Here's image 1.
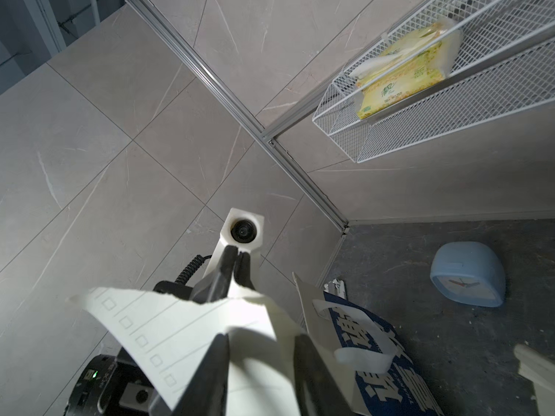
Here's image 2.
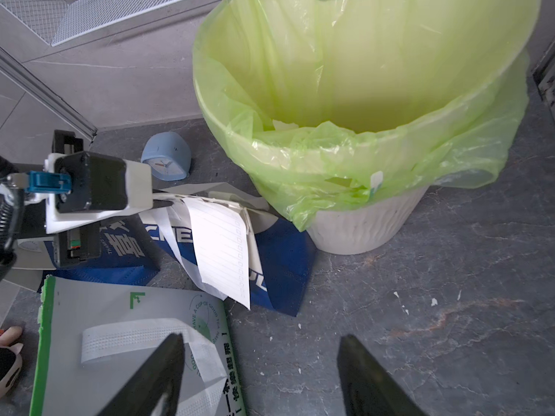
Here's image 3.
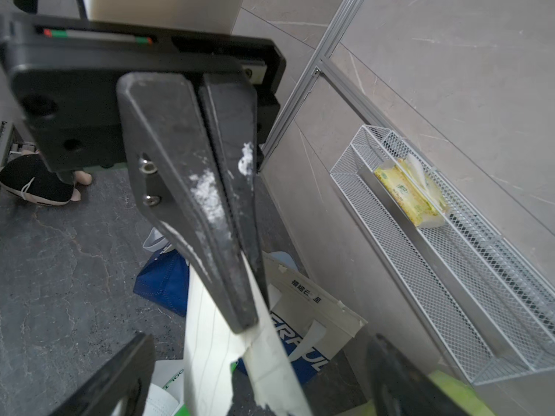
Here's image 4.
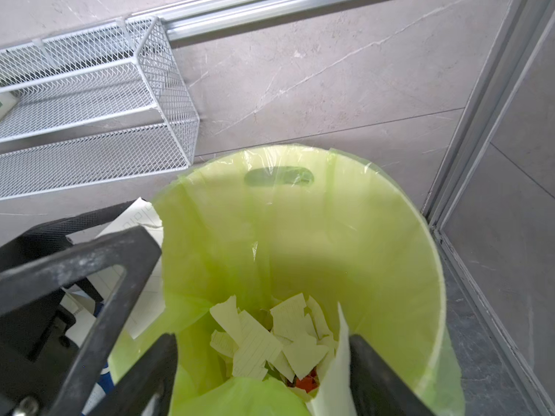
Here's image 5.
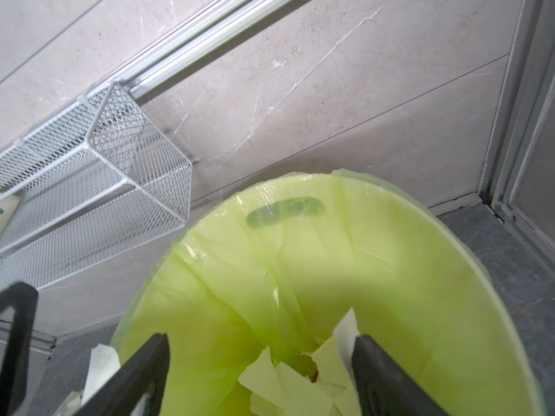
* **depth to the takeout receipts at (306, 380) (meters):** 0.308
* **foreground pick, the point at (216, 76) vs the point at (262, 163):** point at (216, 76)
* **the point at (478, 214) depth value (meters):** 0.442
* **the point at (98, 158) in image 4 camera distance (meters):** 0.348
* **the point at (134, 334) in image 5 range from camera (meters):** 0.207
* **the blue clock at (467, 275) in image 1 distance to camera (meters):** 0.424
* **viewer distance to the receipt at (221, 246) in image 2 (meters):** 0.252
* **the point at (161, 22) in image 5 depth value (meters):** 0.239
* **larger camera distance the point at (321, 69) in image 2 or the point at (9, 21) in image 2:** point at (9, 21) in image 2
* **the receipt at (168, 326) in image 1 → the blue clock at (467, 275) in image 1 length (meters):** 0.487
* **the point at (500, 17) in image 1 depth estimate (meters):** 0.287
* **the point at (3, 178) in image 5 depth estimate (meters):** 0.301
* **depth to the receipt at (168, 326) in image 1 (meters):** 0.089
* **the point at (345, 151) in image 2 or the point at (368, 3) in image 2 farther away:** point at (368, 3) in image 2
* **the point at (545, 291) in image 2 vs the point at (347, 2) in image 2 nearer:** point at (347, 2) in image 2
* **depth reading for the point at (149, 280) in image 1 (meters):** 0.639
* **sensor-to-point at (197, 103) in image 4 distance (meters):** 0.361
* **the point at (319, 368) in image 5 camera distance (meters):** 0.320
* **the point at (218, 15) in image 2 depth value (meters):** 0.253
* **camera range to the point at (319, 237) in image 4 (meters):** 0.315
